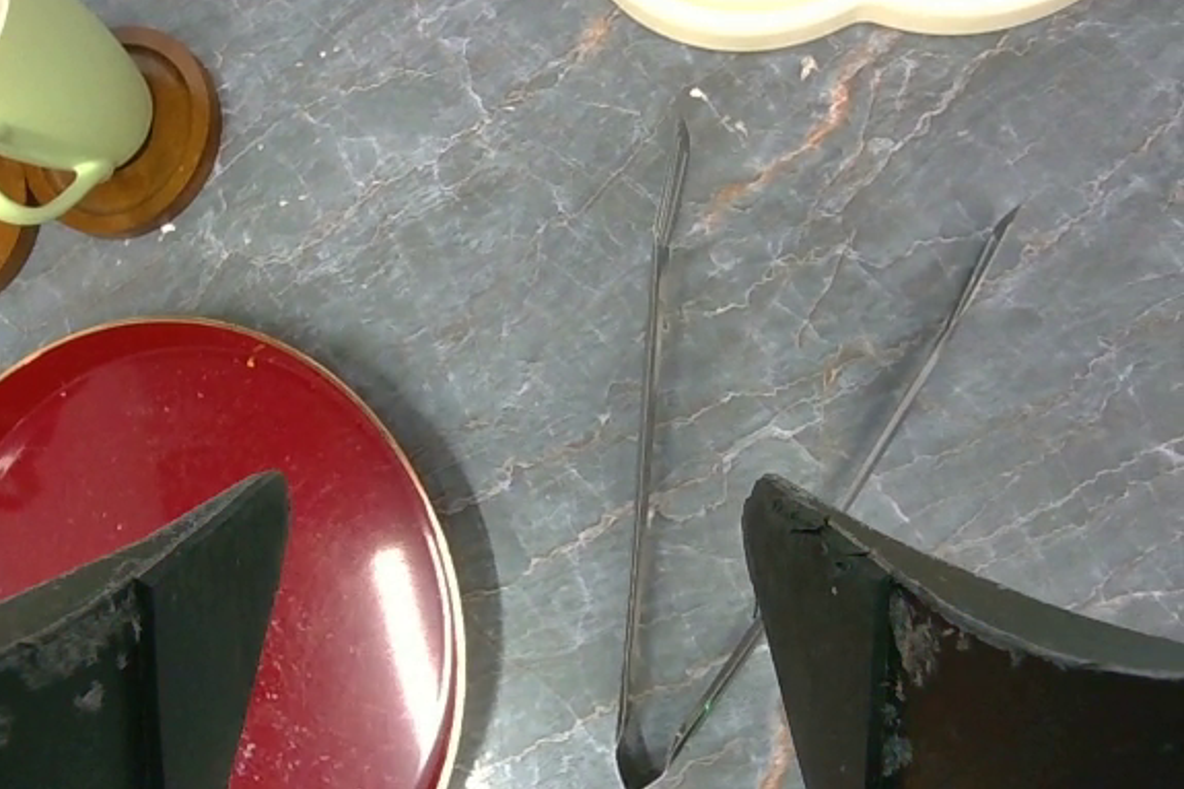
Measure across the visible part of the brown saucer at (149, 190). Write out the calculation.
Physical span ≈ 10.2 cm
Edge pixels: (124, 238), (179, 44)
Span in pixels = √((179 - 124)² + (238 - 44)²) = 202 px
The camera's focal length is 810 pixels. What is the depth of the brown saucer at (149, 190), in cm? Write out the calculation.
Depth = focal length · physical span / span in pixels = 810 · 10.2 / 202 = 40.9 cm
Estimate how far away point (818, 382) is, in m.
0.336
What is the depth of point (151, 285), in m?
0.406
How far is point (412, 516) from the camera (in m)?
0.359
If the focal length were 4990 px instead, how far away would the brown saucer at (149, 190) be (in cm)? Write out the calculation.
Depth = focal length · physical span / span in pixels = 4990 · 10.2 / 202 = 252.0 cm
